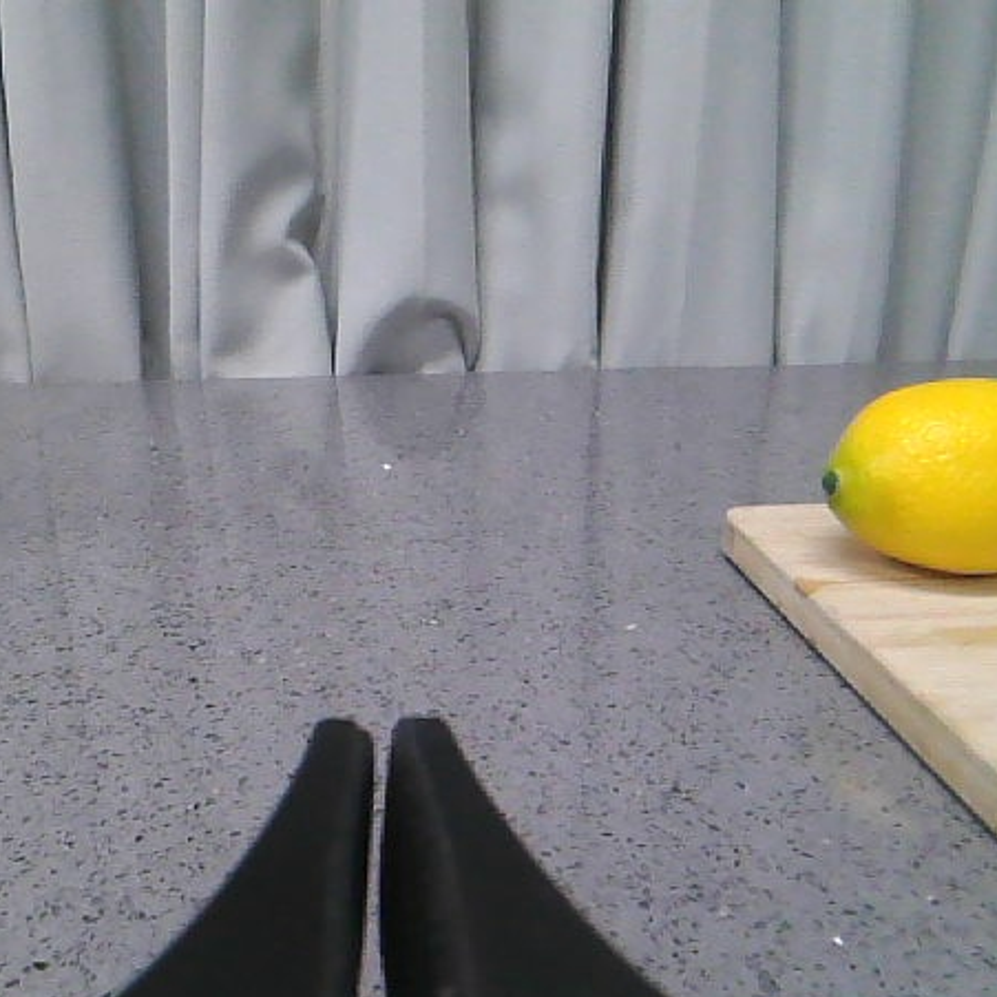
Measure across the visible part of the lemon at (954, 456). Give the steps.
Real size ≈ 6.3 cm
Opposite edges: (954, 379), (954, 571)
Size in the image = 571 - 379 = 192 px
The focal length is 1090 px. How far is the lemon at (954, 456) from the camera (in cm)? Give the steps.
Depth = focal length * real size / size in the image = 1090 * 6.3 / 192 = 35.8 cm
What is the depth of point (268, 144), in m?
0.695
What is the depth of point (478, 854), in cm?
8.6
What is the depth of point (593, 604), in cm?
39.1
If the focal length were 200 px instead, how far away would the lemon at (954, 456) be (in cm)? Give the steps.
Depth = focal length * real size / size in the image = 200 * 6.3 / 192 = 6.6 cm
